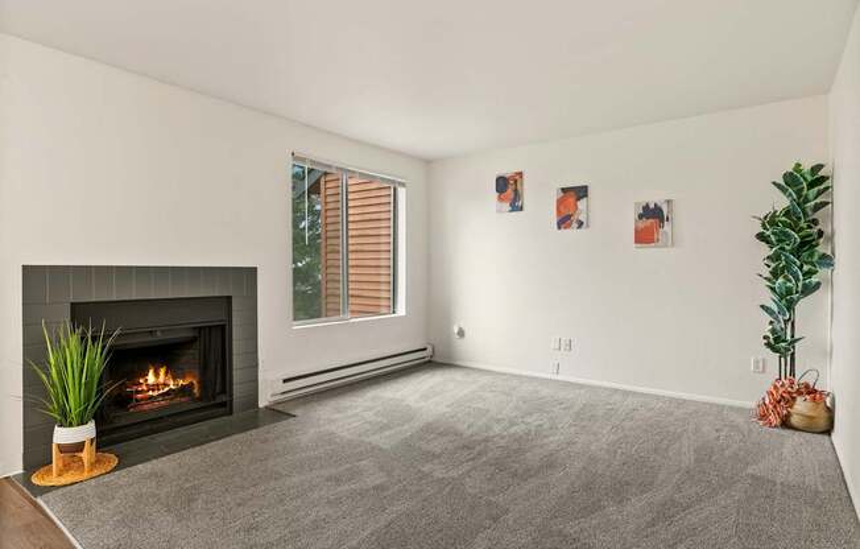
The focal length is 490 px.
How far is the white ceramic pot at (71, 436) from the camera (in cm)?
271.9
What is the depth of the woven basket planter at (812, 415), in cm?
336.1
